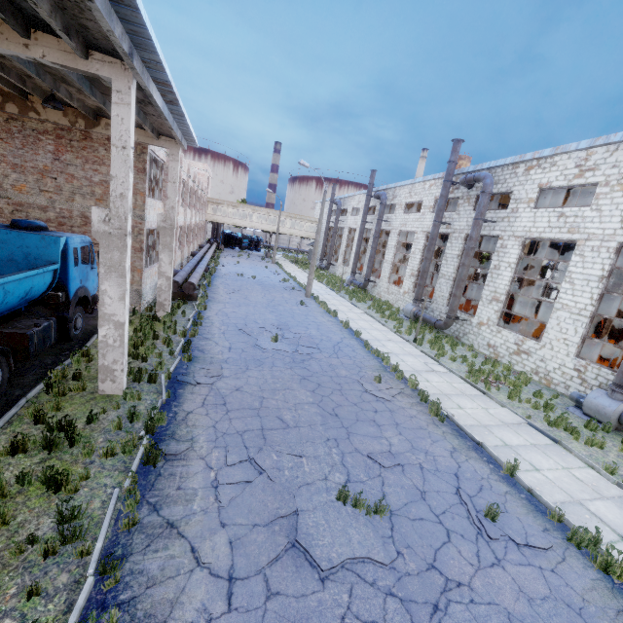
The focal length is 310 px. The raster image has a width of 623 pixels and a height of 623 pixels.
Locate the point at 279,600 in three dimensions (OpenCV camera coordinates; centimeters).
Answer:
(-45, 414, 447)

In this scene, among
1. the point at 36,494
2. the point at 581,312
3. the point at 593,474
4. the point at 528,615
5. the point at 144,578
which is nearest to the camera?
the point at 144,578

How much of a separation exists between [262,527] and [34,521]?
360cm

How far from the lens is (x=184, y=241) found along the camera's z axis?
89.0 ft

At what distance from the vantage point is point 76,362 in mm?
9656

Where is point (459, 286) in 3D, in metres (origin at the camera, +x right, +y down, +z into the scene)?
(9.39, -1.57, 19.70)

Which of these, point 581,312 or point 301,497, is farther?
point 581,312

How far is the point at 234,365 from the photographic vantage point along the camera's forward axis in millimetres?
11492

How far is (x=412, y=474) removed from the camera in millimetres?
7465

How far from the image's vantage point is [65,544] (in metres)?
4.68

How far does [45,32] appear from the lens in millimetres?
6391

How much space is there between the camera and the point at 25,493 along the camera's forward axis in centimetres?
538

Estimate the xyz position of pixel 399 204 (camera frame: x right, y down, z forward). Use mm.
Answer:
(8484, -10266, 30000)

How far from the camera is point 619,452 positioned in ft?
33.3

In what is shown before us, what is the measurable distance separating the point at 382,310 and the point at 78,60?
71.6 feet

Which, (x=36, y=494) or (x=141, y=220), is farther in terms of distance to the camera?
(x=141, y=220)

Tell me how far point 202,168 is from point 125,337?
44.9 m

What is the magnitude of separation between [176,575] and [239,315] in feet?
45.3

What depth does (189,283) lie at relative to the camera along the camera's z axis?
17.9 m

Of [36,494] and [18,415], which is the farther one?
[18,415]

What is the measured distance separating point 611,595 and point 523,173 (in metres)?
18.7

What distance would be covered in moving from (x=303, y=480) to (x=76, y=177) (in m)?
15.1

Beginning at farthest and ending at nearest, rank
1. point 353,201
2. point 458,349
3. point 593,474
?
point 353,201, point 458,349, point 593,474
